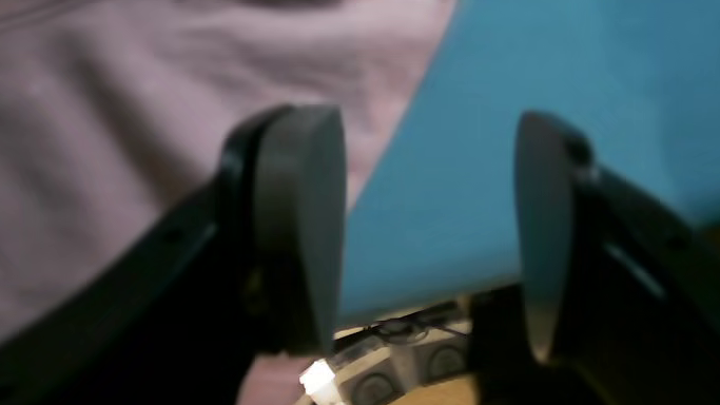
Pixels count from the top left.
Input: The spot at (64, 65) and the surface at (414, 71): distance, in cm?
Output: 12.4 centimetres.
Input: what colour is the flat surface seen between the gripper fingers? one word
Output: Blue
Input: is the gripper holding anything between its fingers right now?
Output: No, there's nothing gripped between the fingers.
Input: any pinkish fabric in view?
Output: Yes, there's wrinkled pinkish fabric on the left.
